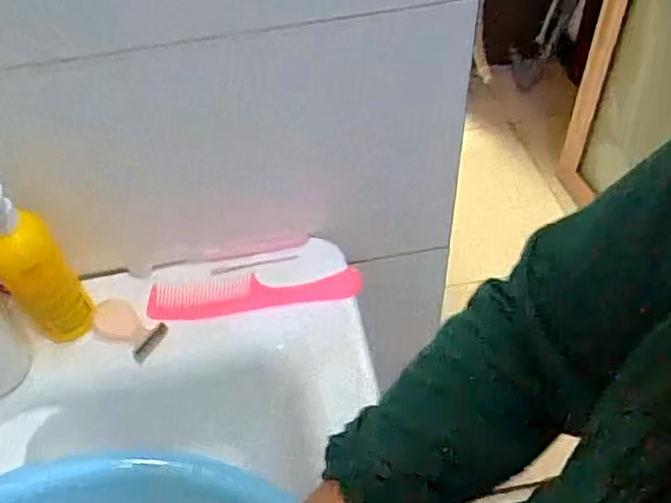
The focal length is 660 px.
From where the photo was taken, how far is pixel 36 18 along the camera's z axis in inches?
19.29

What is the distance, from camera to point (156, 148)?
59.9 cm

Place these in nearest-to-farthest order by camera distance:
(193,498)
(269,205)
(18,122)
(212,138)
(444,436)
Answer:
(444,436) < (193,498) < (18,122) < (212,138) < (269,205)

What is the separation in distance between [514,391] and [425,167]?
14.83 inches

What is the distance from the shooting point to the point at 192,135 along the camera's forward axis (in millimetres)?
596

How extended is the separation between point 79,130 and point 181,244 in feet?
0.521

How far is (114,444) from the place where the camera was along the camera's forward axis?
0.649 meters

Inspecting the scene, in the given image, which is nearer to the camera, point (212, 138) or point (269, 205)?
point (212, 138)

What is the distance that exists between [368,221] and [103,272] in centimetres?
28.4

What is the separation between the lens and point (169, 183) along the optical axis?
0.632 metres

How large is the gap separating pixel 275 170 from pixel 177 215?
10.9cm

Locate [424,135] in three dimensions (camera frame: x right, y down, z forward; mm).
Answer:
(88, -115, 652)

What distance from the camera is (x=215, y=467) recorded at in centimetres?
49.0

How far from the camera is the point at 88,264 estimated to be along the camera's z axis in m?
0.666

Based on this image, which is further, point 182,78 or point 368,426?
point 182,78

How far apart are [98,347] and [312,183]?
26.2cm

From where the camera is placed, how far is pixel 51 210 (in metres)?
0.620

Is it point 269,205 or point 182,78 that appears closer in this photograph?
point 182,78

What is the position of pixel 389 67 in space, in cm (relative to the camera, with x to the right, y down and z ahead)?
(4.7, -15.9, 57.0)

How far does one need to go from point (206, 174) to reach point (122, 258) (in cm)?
13.2

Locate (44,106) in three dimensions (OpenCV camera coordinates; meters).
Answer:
(-0.243, -0.121, 0.542)

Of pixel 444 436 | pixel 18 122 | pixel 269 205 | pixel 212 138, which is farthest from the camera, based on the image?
pixel 269 205

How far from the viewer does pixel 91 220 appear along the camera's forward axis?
0.636 metres
